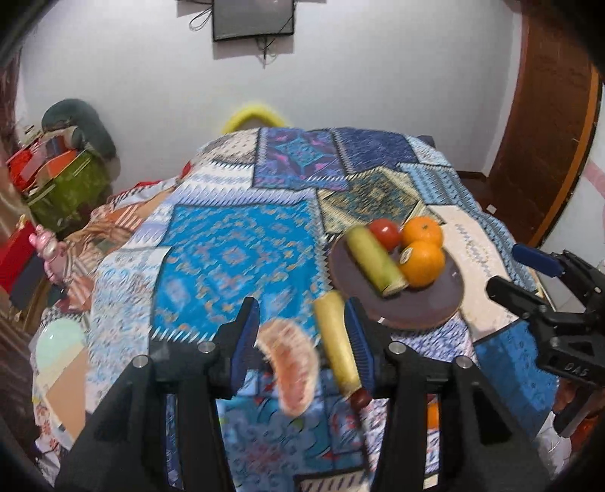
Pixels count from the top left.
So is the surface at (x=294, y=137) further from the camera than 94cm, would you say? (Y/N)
N.
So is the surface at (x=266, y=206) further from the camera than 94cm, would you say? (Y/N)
N.
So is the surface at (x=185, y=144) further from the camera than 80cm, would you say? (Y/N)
Y.
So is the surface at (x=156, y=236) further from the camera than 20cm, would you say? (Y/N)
Y.
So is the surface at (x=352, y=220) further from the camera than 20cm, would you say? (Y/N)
Y.
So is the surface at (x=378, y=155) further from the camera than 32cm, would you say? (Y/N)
Y.
